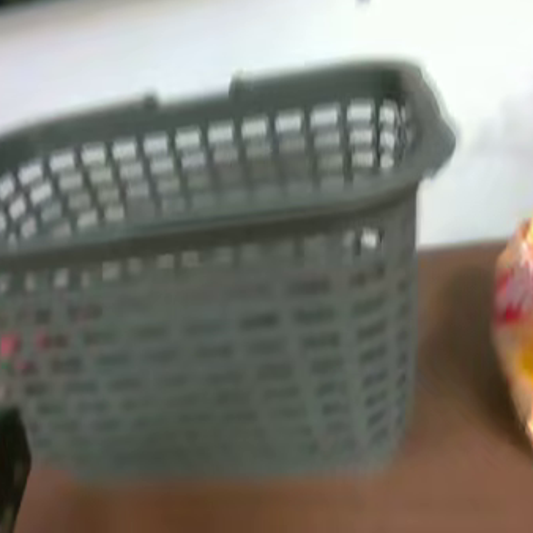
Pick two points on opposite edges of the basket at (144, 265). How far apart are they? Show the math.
True size ≈ 35.9 cm
Edges: (121, 106), (145, 475)
Apparent size = √((145 − 121)² + (475 − 106)²) = 370 px
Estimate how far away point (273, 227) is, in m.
0.26
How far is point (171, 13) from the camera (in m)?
0.59
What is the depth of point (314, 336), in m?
0.33
